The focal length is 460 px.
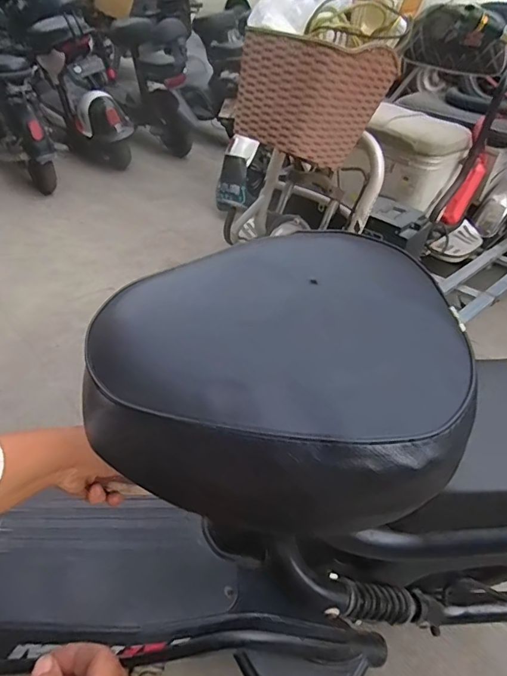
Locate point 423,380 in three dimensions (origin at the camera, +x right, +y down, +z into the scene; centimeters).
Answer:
(11.4, 2.8, 31.0)

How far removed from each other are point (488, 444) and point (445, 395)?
0.646 ft

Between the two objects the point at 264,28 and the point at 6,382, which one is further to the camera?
the point at 6,382

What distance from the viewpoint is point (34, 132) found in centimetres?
208.2

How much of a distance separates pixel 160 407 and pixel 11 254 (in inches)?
68.12

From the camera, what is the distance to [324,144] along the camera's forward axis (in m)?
1.081

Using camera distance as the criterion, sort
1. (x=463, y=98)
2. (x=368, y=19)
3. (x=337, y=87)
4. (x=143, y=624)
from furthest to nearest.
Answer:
(x=463, y=98) > (x=368, y=19) > (x=337, y=87) > (x=143, y=624)

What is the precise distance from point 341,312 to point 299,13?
1.057 metres

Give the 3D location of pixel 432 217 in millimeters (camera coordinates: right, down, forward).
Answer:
(618, -417, 1593)

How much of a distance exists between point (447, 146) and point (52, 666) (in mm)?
1670

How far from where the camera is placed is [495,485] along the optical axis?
1.364ft

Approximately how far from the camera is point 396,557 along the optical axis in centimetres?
44.7

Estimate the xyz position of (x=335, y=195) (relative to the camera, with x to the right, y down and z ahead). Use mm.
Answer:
(240, -416, 1349)

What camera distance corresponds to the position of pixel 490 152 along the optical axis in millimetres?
1765

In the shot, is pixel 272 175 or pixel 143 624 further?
pixel 272 175

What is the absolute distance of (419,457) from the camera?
27.5cm

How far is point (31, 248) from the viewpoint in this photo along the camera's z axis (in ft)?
5.983

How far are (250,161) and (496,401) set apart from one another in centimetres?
195.1

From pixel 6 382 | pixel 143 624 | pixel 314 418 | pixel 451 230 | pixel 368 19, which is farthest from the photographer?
pixel 451 230

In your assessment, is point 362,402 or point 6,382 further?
point 6,382

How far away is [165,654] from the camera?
57.5 cm

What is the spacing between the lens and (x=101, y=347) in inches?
13.14

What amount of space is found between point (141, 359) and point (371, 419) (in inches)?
6.24
